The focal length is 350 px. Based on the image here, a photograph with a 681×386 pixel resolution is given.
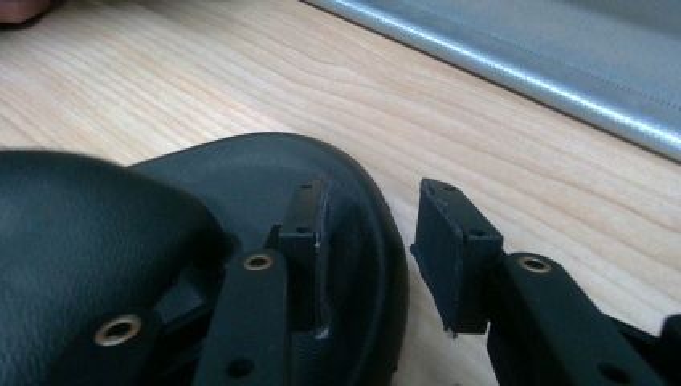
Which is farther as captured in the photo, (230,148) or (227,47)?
(227,47)

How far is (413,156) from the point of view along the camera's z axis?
0.144 metres

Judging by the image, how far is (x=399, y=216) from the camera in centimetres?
12.3

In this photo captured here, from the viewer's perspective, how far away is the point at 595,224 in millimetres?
127

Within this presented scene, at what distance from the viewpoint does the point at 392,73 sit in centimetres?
17.1

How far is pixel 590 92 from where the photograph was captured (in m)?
0.152

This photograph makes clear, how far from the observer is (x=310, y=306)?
0.075m

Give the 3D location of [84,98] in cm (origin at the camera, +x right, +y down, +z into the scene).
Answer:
(-12.3, -4.5, 16.6)

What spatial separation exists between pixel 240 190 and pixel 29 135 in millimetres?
115

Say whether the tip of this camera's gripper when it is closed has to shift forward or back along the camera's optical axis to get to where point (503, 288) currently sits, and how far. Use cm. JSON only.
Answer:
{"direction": "back", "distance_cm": 4.8}

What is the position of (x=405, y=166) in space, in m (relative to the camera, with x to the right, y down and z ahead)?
(0.027, -0.011, 0.142)

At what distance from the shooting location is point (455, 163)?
0.142 m

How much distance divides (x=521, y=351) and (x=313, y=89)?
139 mm

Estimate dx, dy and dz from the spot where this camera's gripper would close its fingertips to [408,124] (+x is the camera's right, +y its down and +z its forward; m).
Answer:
(0.021, -0.036, 0.041)

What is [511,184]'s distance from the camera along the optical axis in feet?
0.447

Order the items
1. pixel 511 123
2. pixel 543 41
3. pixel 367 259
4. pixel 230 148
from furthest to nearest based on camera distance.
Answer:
pixel 543 41, pixel 511 123, pixel 230 148, pixel 367 259

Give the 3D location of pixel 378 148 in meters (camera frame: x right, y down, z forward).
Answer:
(0.016, -0.018, 0.147)

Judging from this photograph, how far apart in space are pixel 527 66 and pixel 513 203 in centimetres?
7.3

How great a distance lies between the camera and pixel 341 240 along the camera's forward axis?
0.100 metres

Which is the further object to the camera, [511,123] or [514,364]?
[511,123]

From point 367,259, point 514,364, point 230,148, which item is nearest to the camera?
point 514,364

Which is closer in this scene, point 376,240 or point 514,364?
point 514,364

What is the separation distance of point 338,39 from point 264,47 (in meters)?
0.039

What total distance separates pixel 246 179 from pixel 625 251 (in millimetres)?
134

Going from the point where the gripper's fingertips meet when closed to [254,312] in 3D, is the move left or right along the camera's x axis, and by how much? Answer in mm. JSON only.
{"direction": "left", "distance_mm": 22}

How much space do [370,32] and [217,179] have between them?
12.0 centimetres

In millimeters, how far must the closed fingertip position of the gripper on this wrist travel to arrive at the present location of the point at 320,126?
58
